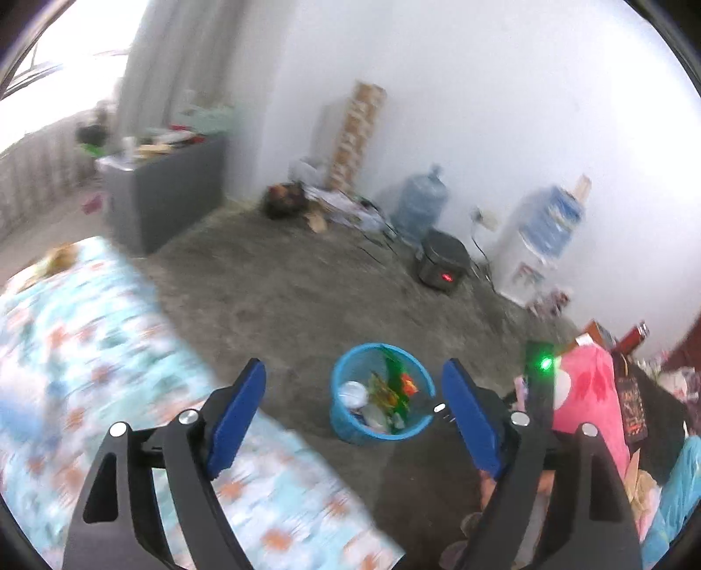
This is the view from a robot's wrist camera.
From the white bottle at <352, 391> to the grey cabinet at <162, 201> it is 40.1 inches.
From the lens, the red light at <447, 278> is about 47.8 inches away.
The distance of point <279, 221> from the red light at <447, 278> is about 35.2 inches.
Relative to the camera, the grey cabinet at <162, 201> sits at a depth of 34.0 inches.
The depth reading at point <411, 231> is 59.4 inches.
